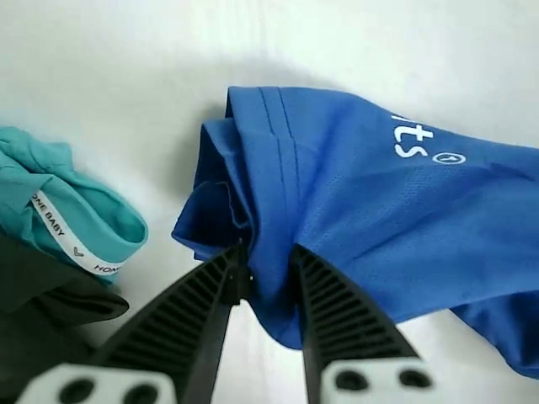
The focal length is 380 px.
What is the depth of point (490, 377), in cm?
22.7
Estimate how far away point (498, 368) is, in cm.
22.4
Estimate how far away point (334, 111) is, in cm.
14.4
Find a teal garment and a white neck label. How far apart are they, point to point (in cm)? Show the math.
Teal garment: at (109, 231), depth ≈ 17.1 cm
White neck label: at (72, 246), depth ≈ 17.2 cm
Gap across the image ≈ 1.9 cm
Depth gap = 17.2 − 17.1 = 0.1 cm
Distance = √(gap across the image² + depth gap²) = √(1.9² + 0.1²) = 1.9 cm
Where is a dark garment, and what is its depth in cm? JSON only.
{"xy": [49, 296], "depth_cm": 17.9}
